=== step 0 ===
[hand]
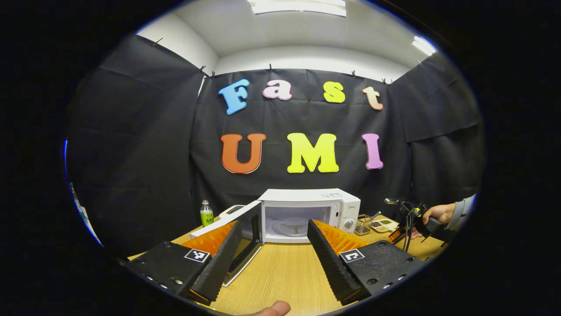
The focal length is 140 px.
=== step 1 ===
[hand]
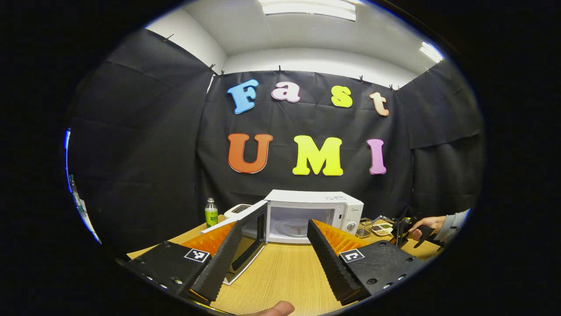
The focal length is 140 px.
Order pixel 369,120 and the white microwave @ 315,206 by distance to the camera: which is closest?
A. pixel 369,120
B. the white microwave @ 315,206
B
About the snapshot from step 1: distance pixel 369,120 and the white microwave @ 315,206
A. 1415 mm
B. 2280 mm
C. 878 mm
C
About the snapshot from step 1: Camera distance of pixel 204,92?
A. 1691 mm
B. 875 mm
B
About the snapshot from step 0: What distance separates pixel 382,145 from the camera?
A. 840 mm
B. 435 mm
A
